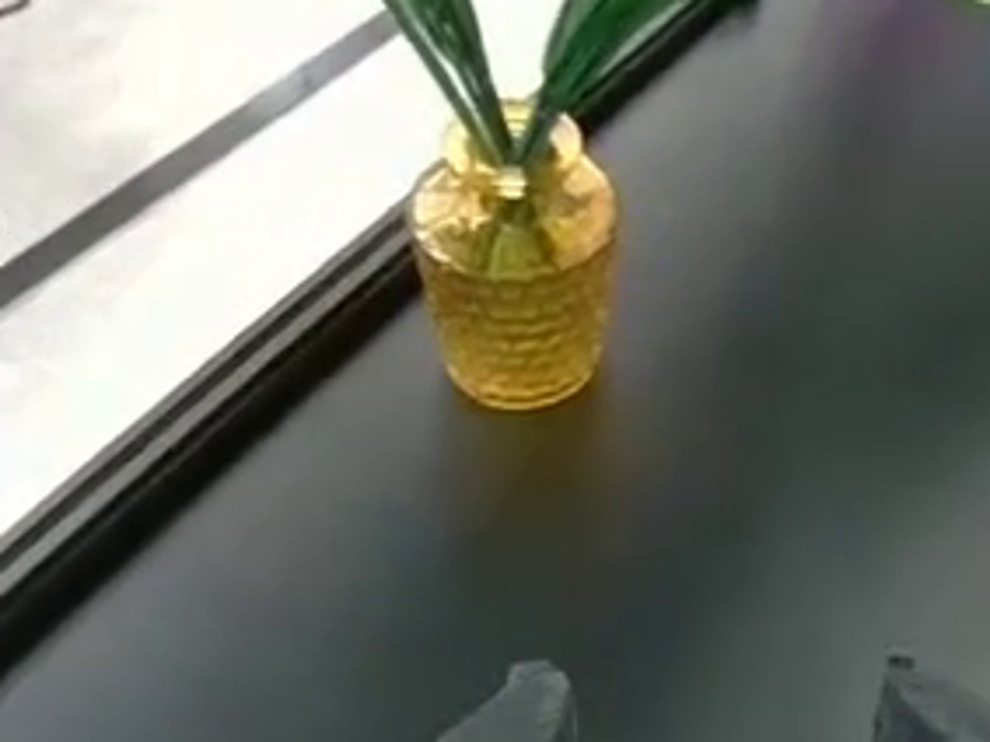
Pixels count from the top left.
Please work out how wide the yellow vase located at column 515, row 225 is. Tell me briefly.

I'd say 65 mm.

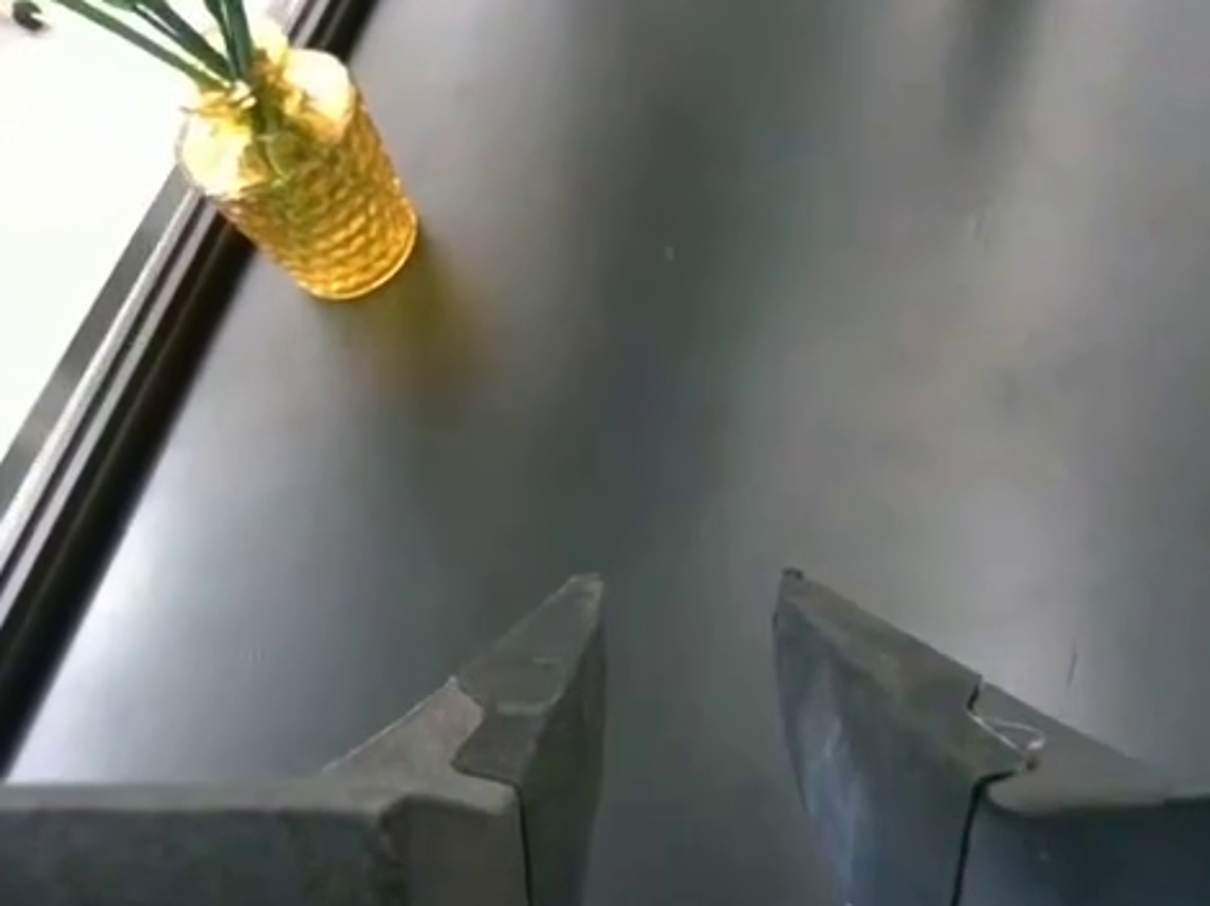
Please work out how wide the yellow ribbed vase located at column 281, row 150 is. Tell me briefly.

I'd say 93 mm.

